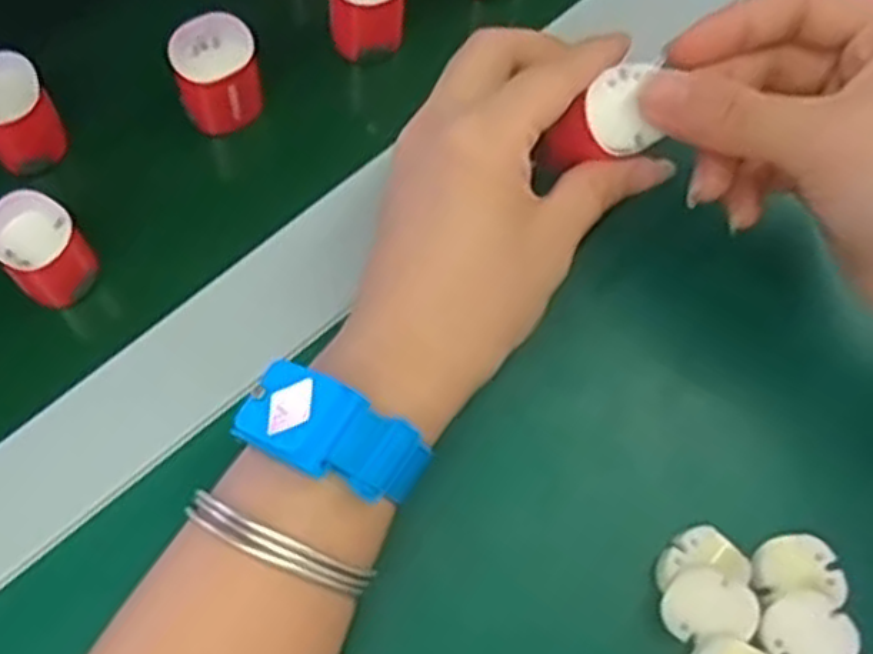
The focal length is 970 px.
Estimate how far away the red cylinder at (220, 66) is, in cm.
36.6
